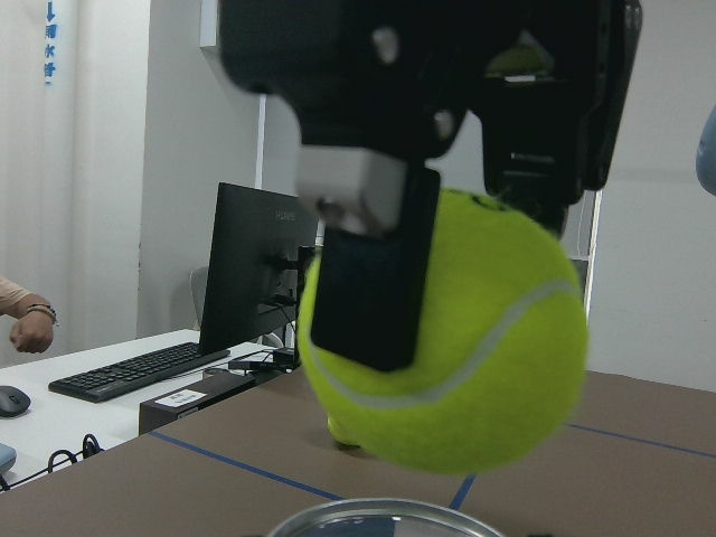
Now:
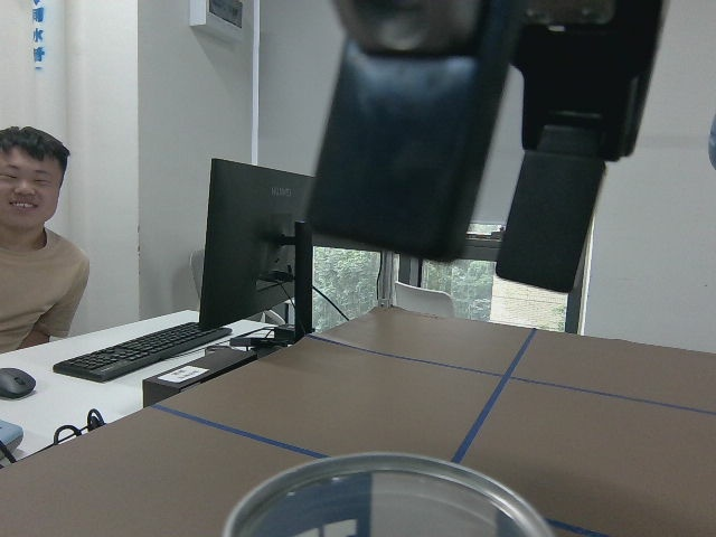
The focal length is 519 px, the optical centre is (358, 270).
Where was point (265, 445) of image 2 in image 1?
[264, 479]
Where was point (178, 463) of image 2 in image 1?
[175, 496]
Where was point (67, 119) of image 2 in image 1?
[74, 134]
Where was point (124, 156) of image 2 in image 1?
[129, 172]
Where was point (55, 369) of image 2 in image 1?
[51, 388]
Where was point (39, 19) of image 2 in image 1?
[52, 35]
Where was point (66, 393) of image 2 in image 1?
[61, 413]
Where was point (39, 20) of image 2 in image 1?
[51, 36]
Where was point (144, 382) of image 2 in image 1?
[141, 405]
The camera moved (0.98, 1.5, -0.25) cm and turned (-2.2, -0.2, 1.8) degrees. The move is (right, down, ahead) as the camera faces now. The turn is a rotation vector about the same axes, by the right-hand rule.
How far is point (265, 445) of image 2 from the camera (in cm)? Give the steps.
Same point in image 1: (264, 479)
Lens distortion: small
Corrected for the turn = (264, 479) rotated by (2.2, 0.2, -1.8) degrees = (273, 459)
Parallax in y = 459 - 445 = 14 px
Pixels from centre = 459 - 270 = 189 px
Depth = (focal length * move down - pixels from centre * move ahead) / parallax = (519 * 1.5 - 189 * (-0.25)) / 14 = (778.5 - (-47.25)) / 14 = 825.75 / 14 = 59.0 cm
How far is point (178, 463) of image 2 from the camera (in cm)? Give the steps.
Same point in image 1: (175, 496)
Lens distortion: small
Corrected for the turn = (175, 496) rotated by (2.2, 0.2, -1.8) degrees = (187, 478)
Parallax in y = 478 - 463 = 15 px
Pixels from centre = 478 - 270 = 208 px
Depth = (focal length * move down - pixels from centre * move ahead) / parallax = (519 * 1.5 - 208 * (-0.25)) / 15 = (778.5 - (-52)) / 15 = 830.5 / 15 = 55.4 cm
